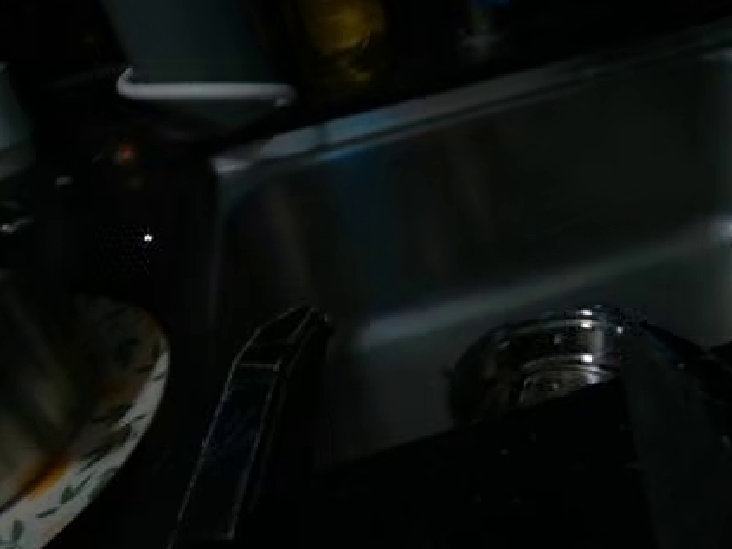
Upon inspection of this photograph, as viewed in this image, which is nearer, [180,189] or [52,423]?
[52,423]

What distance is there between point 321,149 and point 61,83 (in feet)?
0.79

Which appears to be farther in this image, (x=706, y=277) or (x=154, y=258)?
(x=706, y=277)

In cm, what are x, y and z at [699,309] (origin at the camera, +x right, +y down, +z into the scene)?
(27.8, 2.9, 56.6)

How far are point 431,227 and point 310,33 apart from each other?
0.19m

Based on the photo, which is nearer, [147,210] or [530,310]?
[147,210]

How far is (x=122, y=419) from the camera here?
0.26 metres

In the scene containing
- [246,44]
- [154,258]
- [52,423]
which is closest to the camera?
[52,423]

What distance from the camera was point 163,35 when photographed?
508 millimetres

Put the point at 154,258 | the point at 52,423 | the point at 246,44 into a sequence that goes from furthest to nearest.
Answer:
the point at 246,44 > the point at 154,258 > the point at 52,423

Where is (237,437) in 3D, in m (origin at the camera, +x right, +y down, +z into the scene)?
(-0.014, 0.018, 0.079)

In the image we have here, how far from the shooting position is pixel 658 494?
0.09 m

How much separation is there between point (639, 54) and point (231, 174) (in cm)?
34.5

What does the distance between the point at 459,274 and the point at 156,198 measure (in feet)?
0.87

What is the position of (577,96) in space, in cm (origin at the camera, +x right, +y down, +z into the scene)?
(17.1, -14.5, 55.6)

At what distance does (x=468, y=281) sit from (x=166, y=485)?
0.55 metres

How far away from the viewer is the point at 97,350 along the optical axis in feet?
1.00

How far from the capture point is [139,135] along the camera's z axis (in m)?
0.58

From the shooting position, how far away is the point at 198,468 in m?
0.07

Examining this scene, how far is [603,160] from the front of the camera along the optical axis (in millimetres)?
582

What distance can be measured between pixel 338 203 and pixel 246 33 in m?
0.14

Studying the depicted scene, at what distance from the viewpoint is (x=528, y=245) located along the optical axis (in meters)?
0.61

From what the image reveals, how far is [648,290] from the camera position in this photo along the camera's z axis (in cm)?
59.9
